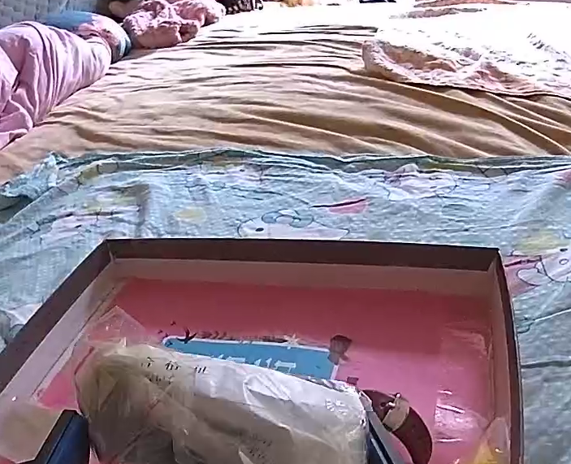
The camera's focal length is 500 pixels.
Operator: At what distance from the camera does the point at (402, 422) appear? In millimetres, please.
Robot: 171 millimetres
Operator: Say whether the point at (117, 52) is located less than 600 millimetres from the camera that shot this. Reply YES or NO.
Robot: NO
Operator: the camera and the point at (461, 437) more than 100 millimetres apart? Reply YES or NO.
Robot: YES
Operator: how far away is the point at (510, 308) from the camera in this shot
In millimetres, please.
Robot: 259 millimetres
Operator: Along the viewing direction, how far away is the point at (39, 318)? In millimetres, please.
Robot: 319 millimetres
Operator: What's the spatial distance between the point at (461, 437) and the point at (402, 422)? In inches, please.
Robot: 3.4 inches
